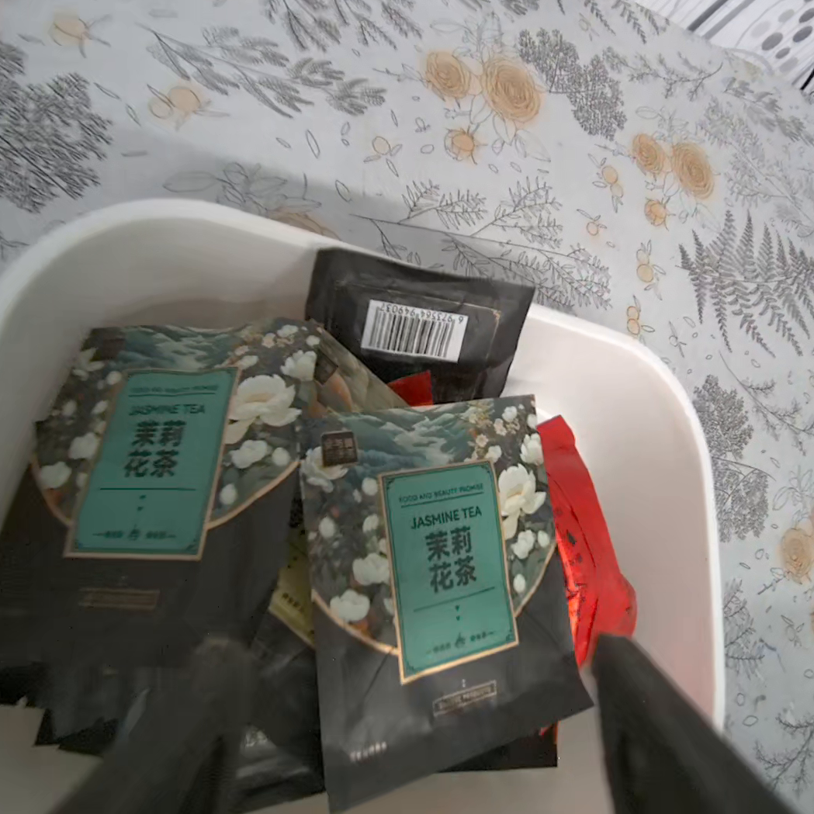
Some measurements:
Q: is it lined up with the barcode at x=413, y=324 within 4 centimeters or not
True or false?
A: True.
